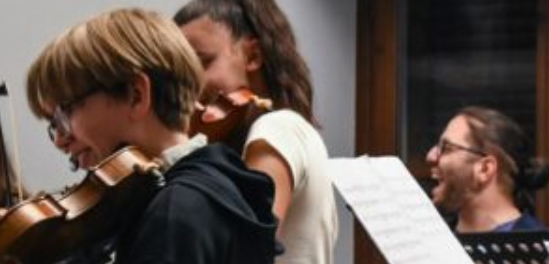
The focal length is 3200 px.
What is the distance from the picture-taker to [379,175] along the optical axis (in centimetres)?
599

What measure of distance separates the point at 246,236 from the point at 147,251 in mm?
228

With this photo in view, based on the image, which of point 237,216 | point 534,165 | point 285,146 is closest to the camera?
point 237,216

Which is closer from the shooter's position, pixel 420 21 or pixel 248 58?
pixel 248 58

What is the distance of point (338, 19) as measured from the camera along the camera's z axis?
9.32 metres

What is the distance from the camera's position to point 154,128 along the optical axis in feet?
14.3

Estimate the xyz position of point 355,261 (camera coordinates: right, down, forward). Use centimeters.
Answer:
(24, 38, 935)

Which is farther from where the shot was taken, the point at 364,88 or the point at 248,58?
the point at 364,88

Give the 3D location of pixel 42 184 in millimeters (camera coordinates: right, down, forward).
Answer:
(-670, 151, 9229)

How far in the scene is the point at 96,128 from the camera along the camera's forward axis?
14.2 feet

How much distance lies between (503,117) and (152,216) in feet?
13.7

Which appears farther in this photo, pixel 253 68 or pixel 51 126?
pixel 253 68

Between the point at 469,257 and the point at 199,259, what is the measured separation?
7.03ft

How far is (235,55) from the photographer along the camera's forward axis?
5954 mm

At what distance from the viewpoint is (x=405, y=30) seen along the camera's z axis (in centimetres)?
941

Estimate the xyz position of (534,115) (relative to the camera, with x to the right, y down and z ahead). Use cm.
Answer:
(74, -5, 908)

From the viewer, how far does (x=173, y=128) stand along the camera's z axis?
4400 millimetres

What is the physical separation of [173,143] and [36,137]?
16.0ft

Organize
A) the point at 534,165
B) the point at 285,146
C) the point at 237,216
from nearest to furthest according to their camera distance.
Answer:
the point at 237,216 < the point at 285,146 < the point at 534,165

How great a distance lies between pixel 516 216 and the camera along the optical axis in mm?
7943

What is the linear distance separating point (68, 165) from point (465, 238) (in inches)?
119

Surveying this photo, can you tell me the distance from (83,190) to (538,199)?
4.99m

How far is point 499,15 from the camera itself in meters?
9.19
